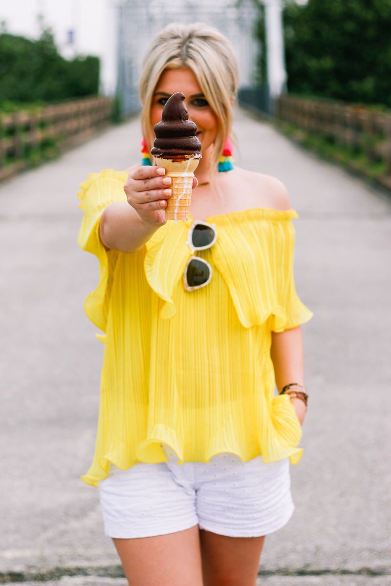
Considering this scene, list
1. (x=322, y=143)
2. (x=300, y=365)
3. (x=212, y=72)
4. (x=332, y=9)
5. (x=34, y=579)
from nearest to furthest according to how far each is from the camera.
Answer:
(x=212, y=72) → (x=300, y=365) → (x=34, y=579) → (x=322, y=143) → (x=332, y=9)

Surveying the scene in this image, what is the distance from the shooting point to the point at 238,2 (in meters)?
44.1

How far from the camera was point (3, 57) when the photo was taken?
2430cm

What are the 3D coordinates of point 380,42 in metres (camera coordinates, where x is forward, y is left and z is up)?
(24.89, -6.70, 9.09)

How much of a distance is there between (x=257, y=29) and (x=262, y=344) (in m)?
36.0

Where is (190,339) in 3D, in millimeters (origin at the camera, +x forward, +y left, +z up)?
(1869, 13, -127)

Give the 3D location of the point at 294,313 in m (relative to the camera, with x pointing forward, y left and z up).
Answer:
(2.17, -0.31, -0.07)

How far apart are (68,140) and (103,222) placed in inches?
769

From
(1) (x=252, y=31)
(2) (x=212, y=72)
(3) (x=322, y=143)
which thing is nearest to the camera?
(2) (x=212, y=72)

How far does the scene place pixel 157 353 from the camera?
185cm

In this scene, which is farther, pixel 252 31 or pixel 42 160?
pixel 252 31

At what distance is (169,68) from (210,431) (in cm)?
100

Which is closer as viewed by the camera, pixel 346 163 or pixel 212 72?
pixel 212 72

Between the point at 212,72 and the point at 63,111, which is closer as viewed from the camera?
the point at 212,72

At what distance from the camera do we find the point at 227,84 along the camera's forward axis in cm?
189

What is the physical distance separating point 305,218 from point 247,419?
27.4 ft

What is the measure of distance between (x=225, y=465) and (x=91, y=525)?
160 cm

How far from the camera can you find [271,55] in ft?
95.1

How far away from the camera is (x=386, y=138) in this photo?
12797 mm

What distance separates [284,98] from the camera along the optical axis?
26.7m

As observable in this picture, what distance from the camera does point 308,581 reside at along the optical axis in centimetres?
288

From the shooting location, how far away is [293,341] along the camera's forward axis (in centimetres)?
220

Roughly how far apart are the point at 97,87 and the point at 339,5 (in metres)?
11.3
